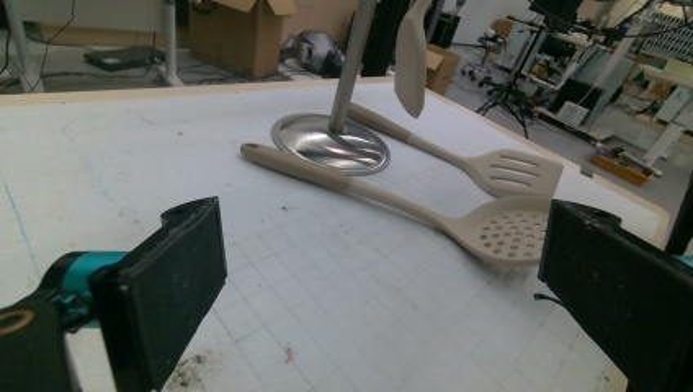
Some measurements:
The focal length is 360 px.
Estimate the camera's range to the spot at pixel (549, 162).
44.4 centimeters
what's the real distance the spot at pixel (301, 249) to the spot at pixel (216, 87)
32.7 centimeters
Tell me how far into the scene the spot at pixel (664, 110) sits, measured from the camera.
315.5 centimeters
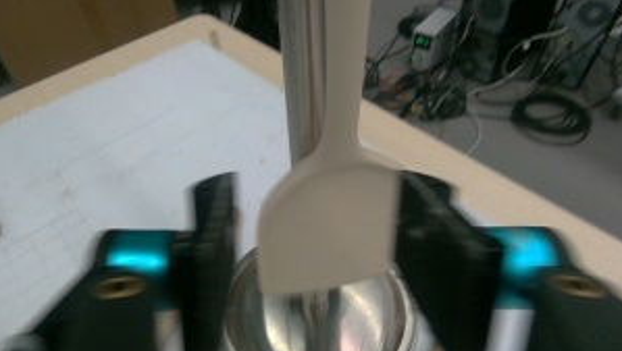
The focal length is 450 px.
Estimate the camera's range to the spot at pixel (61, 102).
54.4 centimeters
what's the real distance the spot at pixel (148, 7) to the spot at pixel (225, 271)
206.5 centimeters
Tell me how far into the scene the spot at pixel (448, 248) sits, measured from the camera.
8.4 centimeters
